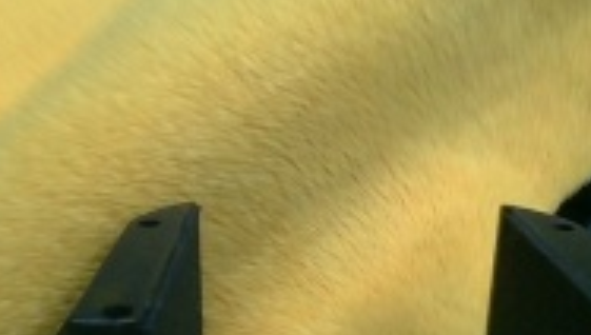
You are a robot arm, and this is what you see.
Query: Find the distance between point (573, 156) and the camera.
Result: 15.7 centimeters
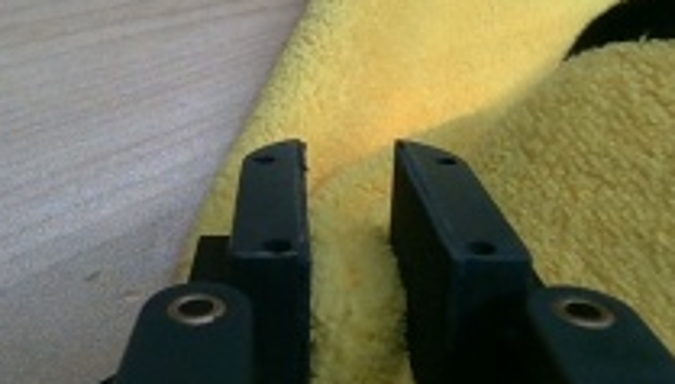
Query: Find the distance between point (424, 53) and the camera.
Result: 17.7 centimeters
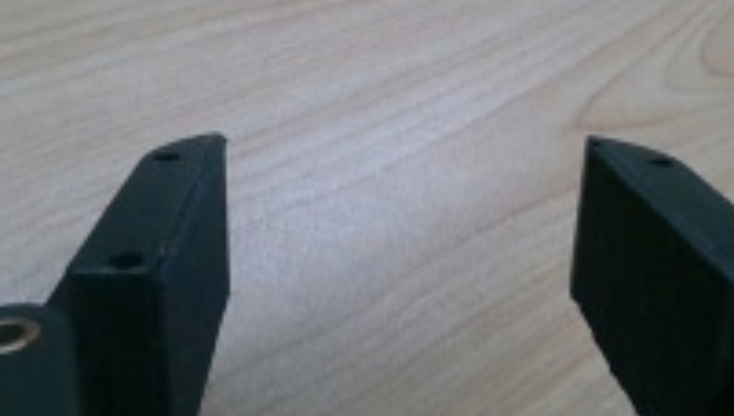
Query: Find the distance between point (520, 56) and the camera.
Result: 17.7 centimeters
